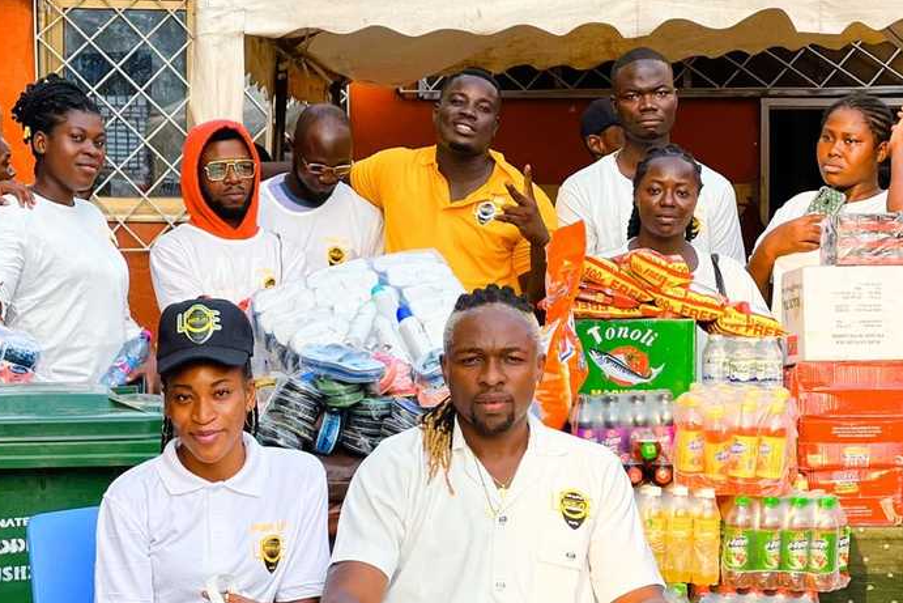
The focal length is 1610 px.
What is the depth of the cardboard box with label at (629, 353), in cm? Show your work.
Edges: (581, 352), (699, 355)
Actual size ≈ 36.0 cm
Apparent size = sqrt((699 - 581)^2 + (355 - 352)^2) = 118 px
Distance = focal length * actual size / apparent size = 1610 * 36.0 / 118 = 491.2 cm
